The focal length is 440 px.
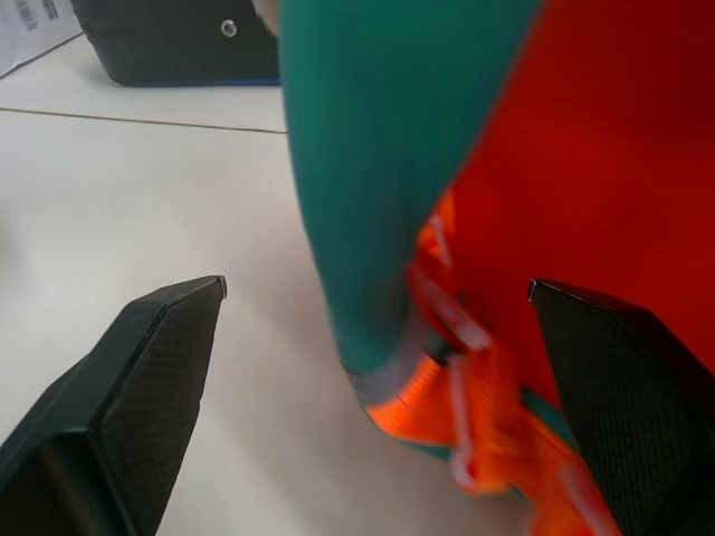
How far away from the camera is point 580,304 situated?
83 millimetres

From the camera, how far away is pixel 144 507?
0.209 feet

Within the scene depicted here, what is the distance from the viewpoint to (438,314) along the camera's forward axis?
12.2 centimetres

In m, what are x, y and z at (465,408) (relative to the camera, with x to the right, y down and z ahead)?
(0.028, 0.034, 0.108)

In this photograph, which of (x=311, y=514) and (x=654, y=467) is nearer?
(x=654, y=467)

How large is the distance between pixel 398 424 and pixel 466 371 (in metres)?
0.02

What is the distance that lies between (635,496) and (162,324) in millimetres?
78

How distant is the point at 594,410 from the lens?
76 mm

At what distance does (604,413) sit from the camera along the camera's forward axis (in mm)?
73

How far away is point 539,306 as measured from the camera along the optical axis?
0.10m

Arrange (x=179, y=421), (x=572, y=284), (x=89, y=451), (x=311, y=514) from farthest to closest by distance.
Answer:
(x=311, y=514)
(x=572, y=284)
(x=179, y=421)
(x=89, y=451)

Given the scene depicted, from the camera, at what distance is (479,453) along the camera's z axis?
0.345 feet

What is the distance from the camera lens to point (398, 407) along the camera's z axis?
11.2 cm

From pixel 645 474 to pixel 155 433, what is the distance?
7.3 centimetres

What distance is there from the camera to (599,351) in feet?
0.24

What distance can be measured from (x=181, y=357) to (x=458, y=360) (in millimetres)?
69

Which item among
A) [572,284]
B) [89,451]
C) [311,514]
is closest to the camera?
[89,451]

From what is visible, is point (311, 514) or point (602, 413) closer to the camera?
point (602, 413)

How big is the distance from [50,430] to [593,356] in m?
0.08

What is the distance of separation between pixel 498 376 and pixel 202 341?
0.07 metres

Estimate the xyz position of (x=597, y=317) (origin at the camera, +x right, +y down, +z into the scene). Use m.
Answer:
(0.043, 0.009, 0.076)

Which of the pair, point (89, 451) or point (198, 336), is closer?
point (89, 451)

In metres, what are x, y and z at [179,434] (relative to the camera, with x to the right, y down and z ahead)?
(-0.029, 0.028, 0.074)
